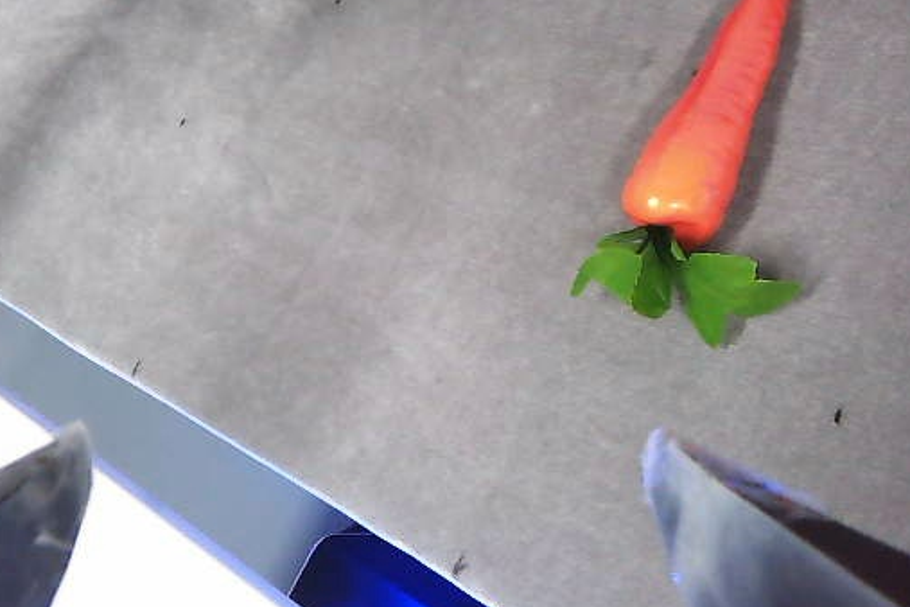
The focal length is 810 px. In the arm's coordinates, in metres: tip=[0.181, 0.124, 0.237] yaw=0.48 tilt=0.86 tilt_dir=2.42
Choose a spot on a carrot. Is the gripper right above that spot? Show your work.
Carrot: pixel (711, 128)
Going straight down, the gripper lands at: (587, 578)
Error right in the picture ≈ 0.073 m
Error up in the picture ≈ 0.175 m
Picture right, in the arm's axes = (cos(yaw), sin(yaw)) = (cos(0.48), sin(0.48)) = (0.887, 0.462)
Picture up, in the arm's axes = (-sin(yaw), cos(yaw)) = (-0.462, 0.887)
Move = error right * picture right + error up * picture up = 0.073 * (0.887, 0.462) + 0.175 * (-0.462, 0.887) = (-0.016, 0.189) m
Goal = tip + move = (0.181, 0.124) + (-0.016, 0.189) = (0.165, 0.313) m
Distance to move = sqrt((-0.016)^2 + 0.189^2) = 0.190 m
Lined up (within 0.02 m)? 0.190 >= 0.02, so no
